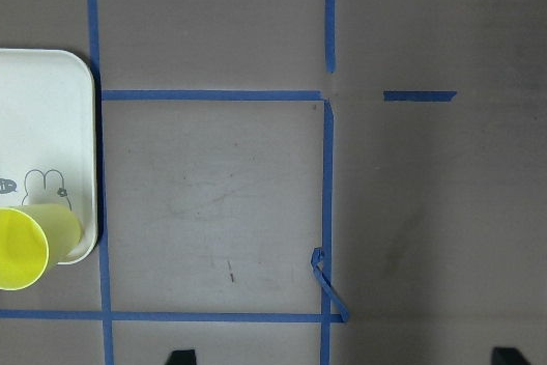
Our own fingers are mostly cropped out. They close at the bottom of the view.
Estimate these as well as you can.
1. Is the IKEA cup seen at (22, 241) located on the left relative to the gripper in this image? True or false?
True.
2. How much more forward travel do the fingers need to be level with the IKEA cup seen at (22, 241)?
321 millimeters.
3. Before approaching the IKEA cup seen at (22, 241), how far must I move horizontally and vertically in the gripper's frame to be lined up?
Left: 302 millimeters; down: 37 millimeters.
